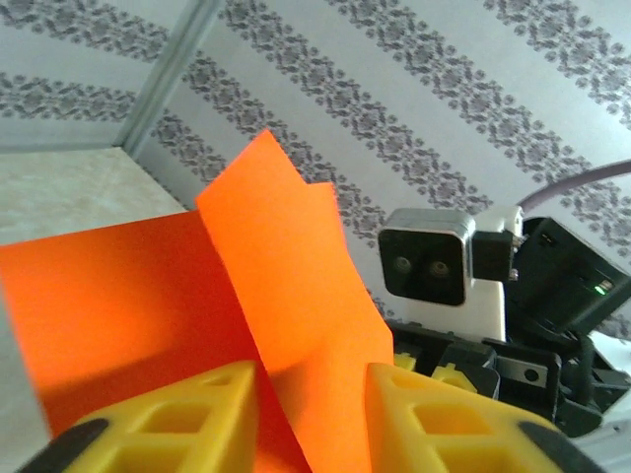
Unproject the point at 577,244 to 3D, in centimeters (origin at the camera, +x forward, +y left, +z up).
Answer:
(21.8, -15.3, -0.3)

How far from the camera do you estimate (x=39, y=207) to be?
1.699ft

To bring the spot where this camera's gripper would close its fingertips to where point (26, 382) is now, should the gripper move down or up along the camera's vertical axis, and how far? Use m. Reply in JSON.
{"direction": "down", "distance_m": 0.099}

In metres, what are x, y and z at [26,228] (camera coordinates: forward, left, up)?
(0.480, 0.354, 0.015)

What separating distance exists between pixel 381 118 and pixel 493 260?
0.535 m

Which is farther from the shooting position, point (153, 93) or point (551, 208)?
point (153, 93)

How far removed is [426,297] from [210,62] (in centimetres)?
69.0

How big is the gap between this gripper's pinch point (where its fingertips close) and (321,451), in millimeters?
25

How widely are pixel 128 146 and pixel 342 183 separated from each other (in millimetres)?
447

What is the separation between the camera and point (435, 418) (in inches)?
2.85

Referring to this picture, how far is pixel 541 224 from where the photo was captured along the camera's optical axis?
23.7 centimetres

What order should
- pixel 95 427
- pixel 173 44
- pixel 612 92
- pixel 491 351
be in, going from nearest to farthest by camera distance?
pixel 95 427 → pixel 491 351 → pixel 612 92 → pixel 173 44

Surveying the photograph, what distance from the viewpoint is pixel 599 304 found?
8.87 inches

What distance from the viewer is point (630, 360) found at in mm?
305

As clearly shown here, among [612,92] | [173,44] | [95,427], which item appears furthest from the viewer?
[173,44]

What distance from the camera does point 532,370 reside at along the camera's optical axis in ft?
0.588

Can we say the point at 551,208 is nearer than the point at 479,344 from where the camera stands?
No

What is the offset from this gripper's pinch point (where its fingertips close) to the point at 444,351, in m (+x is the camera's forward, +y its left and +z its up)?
(0.094, -0.065, -0.020)

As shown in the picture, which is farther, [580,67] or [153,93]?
[153,93]

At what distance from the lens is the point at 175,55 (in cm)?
72.5

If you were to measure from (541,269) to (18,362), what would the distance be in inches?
17.64

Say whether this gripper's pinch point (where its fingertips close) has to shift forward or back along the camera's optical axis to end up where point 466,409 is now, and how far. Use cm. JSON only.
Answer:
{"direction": "back", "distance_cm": 2.3}

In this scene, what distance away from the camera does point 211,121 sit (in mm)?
755

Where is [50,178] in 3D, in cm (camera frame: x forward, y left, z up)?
(57.2, 38.5, 9.1)

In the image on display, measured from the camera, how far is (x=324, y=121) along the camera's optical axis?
0.690 m

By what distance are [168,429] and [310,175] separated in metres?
0.668

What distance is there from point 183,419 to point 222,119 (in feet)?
2.423
